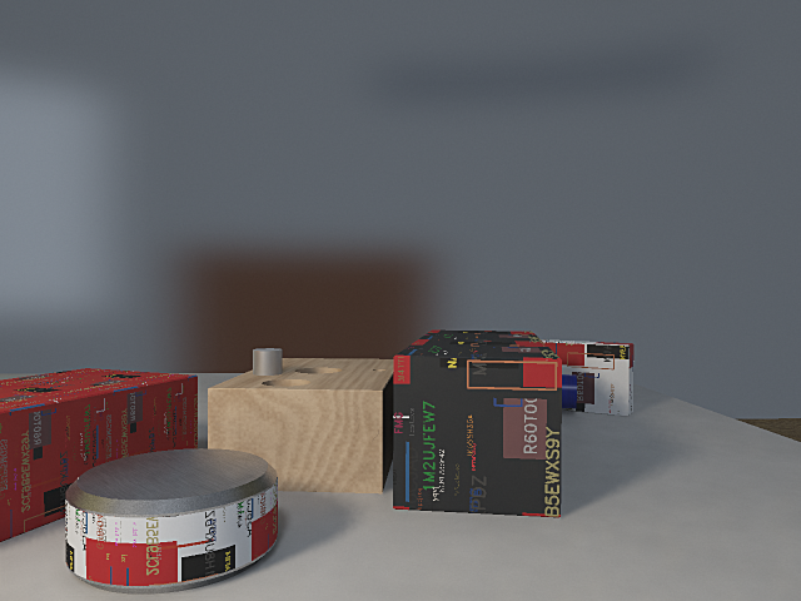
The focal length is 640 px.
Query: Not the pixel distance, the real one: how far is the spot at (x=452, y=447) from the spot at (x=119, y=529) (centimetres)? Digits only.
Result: 15.8
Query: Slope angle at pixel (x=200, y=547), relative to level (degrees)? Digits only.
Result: 90
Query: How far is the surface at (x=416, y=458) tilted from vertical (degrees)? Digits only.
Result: 0
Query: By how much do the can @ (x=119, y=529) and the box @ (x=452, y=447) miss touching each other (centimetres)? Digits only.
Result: 6.4
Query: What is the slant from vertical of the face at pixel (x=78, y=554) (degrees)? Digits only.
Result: 0
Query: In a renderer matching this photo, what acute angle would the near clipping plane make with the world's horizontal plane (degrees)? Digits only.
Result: 89
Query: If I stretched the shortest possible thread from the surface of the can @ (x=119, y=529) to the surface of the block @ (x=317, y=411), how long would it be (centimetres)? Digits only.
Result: 4.2
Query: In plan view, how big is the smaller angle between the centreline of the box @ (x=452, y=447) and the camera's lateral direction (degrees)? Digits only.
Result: 82
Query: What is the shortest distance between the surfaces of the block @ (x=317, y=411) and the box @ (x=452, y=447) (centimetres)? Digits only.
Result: 1.0
